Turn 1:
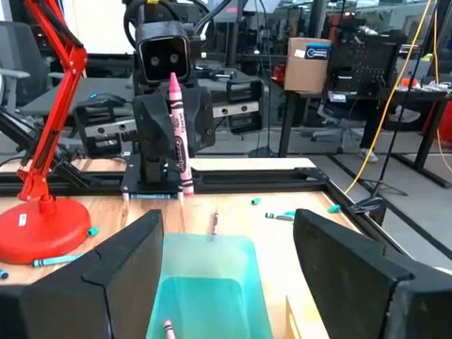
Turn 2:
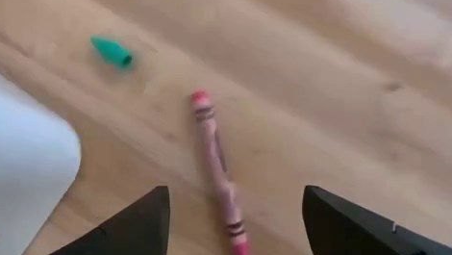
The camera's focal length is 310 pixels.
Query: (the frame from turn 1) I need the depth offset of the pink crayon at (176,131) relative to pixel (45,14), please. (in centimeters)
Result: -17.3 cm.
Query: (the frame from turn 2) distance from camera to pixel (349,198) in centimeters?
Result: Around 16.2 cm.
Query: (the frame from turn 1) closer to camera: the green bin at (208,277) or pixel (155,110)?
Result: Pixel (155,110) is the nearer one.
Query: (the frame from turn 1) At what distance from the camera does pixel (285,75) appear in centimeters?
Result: Roughly 226.2 cm.
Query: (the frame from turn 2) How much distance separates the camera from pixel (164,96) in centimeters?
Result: 16.8 cm.
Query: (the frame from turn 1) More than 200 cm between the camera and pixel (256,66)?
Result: Yes
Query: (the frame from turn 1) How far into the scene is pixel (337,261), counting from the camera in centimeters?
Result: Somewhere near 8.0 cm.
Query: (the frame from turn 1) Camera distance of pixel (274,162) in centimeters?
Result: Approximately 78.2 cm.
